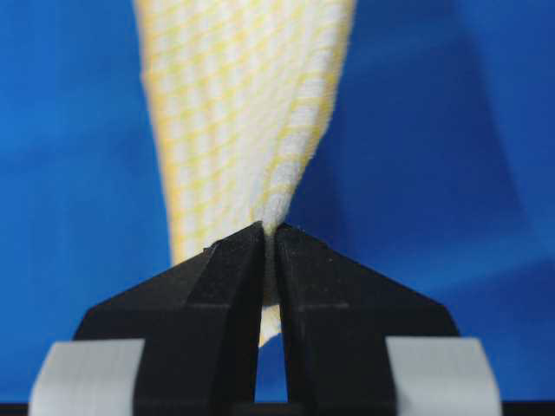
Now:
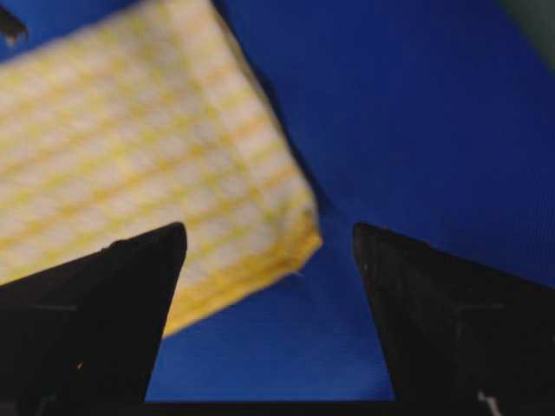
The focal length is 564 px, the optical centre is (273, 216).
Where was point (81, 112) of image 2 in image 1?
out of view
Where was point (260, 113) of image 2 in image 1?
out of view
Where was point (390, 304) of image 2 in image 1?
on the gripper
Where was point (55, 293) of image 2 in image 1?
on the gripper
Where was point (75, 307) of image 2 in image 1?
on the gripper
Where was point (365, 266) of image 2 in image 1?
on the gripper
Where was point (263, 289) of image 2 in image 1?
out of view
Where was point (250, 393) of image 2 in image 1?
out of view
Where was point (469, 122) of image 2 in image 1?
out of view
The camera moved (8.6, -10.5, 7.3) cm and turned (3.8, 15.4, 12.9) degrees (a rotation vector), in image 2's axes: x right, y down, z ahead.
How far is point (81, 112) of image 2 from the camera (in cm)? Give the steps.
Match in image 1: out of view, so can't triangulate
Depth by eye ~ 25.3 cm
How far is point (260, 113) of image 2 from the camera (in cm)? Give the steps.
Match in image 1: out of view, so can't triangulate
Depth by eye ~ 25.1 cm
